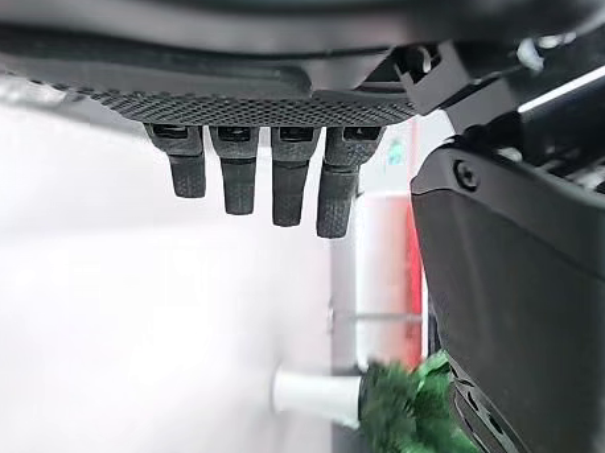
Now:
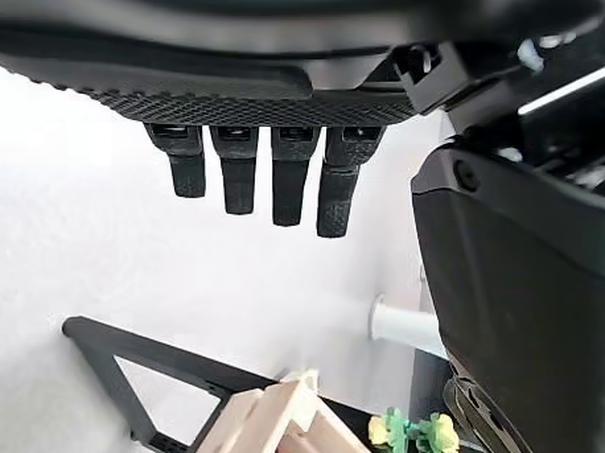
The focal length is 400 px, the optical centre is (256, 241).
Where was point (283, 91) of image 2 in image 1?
on the gripper
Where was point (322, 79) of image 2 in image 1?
on the gripper
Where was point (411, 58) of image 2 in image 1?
on the gripper
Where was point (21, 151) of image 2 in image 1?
out of view
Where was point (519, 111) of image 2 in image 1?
on the gripper
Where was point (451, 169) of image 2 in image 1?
on the gripper
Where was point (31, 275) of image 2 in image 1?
out of view
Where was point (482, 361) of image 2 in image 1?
on the gripper
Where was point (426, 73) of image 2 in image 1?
on the gripper
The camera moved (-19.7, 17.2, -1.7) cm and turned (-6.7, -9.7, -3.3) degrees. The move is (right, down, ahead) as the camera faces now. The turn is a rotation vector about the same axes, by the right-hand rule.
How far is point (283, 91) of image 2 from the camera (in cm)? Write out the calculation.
In image 1: it moves with the camera, so can't triangulate
Depth by eye ~ 6.3 cm
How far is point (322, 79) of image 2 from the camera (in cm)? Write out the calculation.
In image 1: it moves with the camera, so can't triangulate
Depth by eye ~ 6.0 cm
